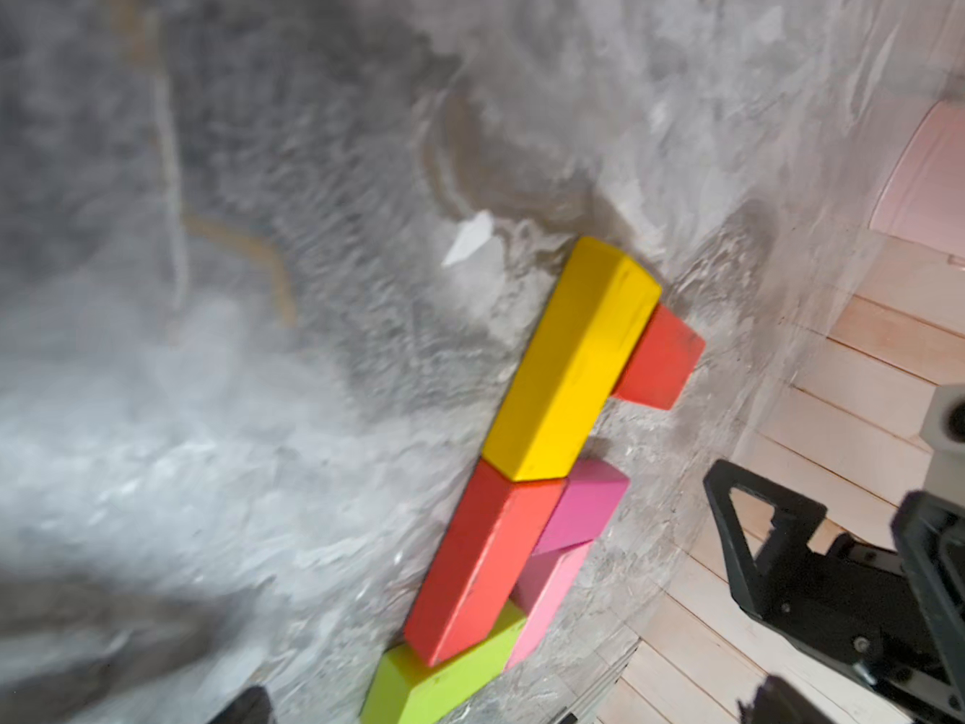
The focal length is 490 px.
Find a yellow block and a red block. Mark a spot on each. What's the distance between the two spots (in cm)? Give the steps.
Yellow block: pixel (605, 297), depth ≈ 11.5 cm
Red block: pixel (504, 510), depth ≈ 13.0 cm
Offset in the image plane ≈ 5.5 cm
Depth offset = 13.0 − 11.5 = 1.5 cm
Distance = √(offset in the image plane² + depth offset²) = √(5.5² + 1.5²) = 5.7 cm
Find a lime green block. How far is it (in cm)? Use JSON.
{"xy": [413, 696], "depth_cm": 14.5}
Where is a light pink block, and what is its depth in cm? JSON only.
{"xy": [548, 576], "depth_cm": 18.6}
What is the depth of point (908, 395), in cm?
56.6
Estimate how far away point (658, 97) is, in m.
0.115
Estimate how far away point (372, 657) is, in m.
0.145
